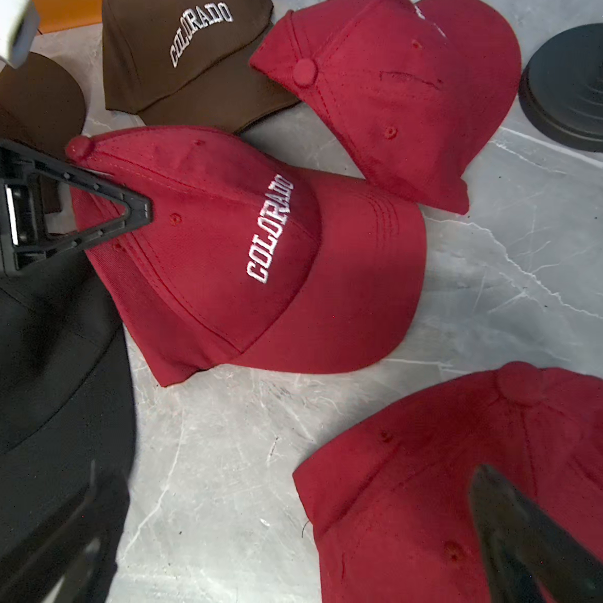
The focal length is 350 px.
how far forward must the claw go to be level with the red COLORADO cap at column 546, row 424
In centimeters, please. 3.1 cm
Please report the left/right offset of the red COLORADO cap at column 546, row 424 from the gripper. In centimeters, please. right 9.0 cm
